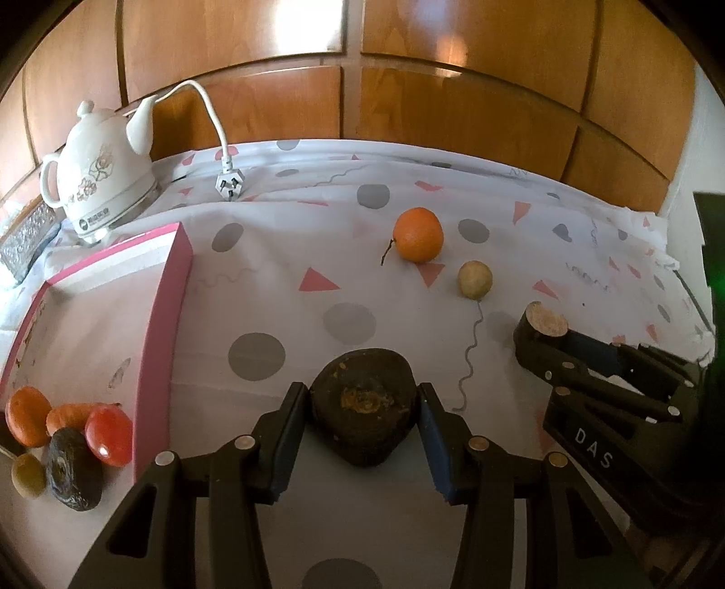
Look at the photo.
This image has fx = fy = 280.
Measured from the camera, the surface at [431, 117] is 31.4cm away.
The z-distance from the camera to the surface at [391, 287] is 18.3cm.
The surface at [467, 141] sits 33.7cm from the camera.
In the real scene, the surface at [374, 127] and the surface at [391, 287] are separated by 29.0cm, point to point.
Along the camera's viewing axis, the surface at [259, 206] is 22.0cm out.
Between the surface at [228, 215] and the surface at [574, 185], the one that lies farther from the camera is the surface at [574, 185].
